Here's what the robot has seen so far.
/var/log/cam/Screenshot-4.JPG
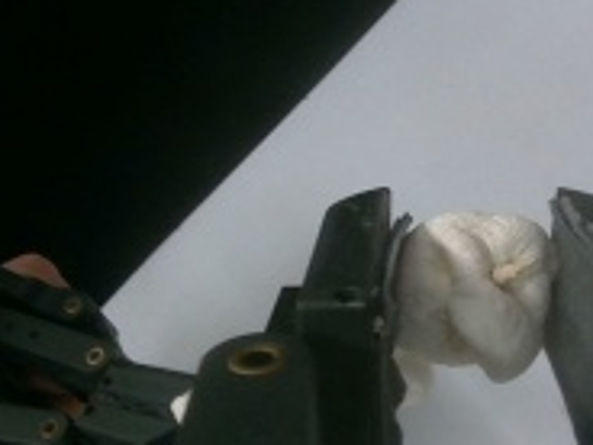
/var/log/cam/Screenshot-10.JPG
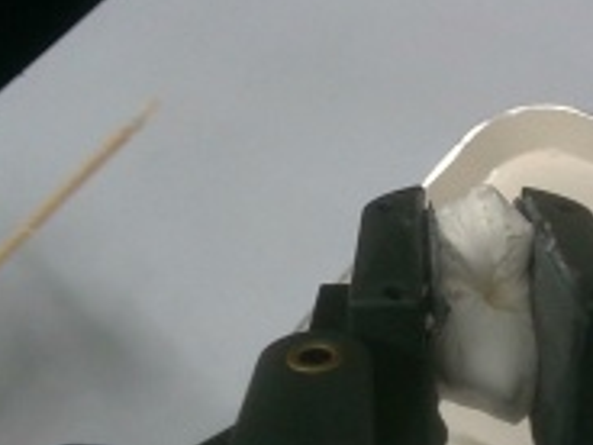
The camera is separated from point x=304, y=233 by 28.7 centimetres.
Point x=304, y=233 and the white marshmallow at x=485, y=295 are 19.8 centimetres apart.
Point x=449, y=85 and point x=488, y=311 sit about 22.3 centimetres from each other.
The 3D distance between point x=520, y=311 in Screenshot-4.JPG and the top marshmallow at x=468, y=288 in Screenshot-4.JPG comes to 0.9 centimetres.
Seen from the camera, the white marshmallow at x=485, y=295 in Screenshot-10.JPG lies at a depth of 9.0 centimetres.
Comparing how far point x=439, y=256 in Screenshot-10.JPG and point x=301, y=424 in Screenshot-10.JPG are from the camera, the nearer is point x=301, y=424 in Screenshot-10.JPG.
